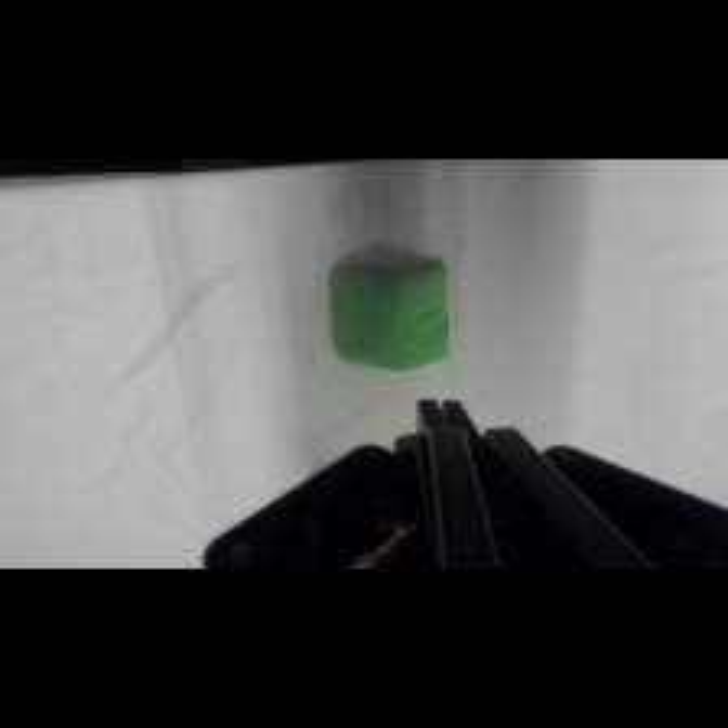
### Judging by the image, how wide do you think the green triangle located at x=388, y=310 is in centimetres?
A gripper closing on the green triangle located at x=388, y=310 needs an opening of about 9.9 cm.

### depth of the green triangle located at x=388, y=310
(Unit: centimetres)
Seen from the camera, the green triangle located at x=388, y=310 lies at a depth of 30.6 cm.

